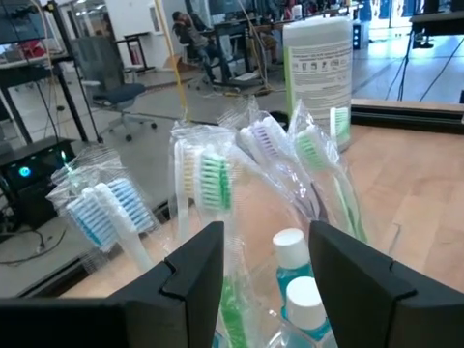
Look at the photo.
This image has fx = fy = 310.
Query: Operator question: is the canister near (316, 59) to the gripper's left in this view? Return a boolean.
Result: False
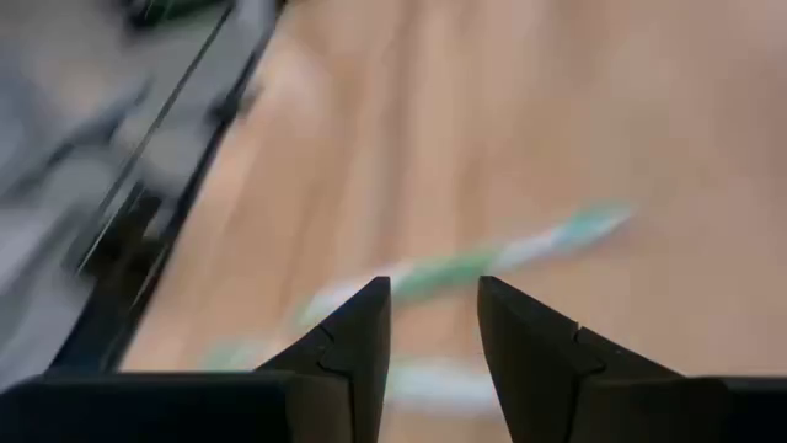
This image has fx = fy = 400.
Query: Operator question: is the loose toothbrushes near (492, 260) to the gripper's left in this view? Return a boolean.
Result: False
